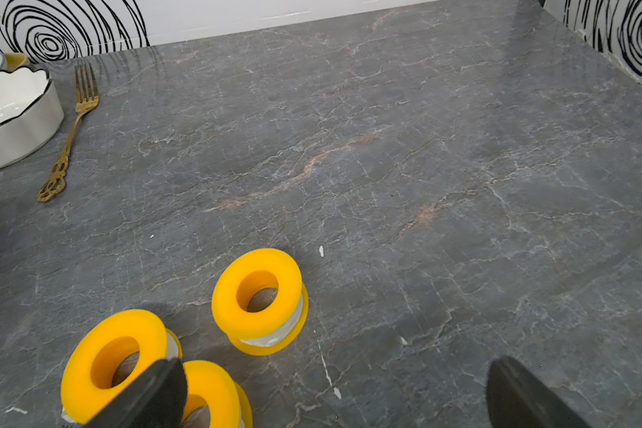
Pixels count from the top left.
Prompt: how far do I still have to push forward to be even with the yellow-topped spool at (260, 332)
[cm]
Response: 8.0 cm.

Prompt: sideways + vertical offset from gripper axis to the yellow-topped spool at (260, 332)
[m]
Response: Left 0.044 m, down 0.078 m.

